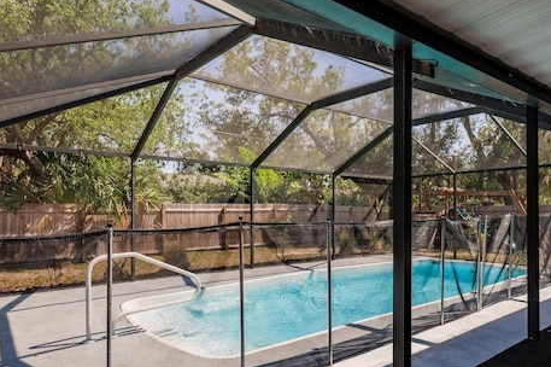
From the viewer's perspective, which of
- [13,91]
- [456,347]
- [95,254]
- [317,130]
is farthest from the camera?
[317,130]

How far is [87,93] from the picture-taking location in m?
5.48

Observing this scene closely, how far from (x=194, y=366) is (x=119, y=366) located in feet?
1.96

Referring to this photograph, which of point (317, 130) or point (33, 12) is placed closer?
point (33, 12)

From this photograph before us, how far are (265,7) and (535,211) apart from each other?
3346 millimetres

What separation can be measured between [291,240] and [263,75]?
239cm

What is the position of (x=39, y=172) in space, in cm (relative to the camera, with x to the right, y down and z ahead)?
(-503, -22, 844)

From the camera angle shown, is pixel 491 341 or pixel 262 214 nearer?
pixel 491 341

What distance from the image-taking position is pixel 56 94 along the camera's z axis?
4805 millimetres

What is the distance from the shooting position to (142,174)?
10.1 m

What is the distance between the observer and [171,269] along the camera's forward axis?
11.0 feet

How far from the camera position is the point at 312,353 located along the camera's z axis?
3.47 m

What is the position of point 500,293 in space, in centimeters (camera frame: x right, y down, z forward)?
(347, 170, 574)

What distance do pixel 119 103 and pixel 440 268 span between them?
7.05 meters

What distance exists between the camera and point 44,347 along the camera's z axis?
365 centimetres

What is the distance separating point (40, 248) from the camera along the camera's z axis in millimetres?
2886

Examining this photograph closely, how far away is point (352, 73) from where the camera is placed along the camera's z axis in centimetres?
550

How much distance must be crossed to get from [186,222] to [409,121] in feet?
23.9

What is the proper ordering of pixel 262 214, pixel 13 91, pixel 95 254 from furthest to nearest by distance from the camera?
1. pixel 262 214
2. pixel 13 91
3. pixel 95 254

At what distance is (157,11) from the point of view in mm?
3723

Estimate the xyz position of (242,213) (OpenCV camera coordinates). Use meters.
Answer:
(-0.84, 0.79, 10.10)

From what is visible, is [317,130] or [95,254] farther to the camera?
[317,130]

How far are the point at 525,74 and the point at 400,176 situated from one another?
1.68 meters
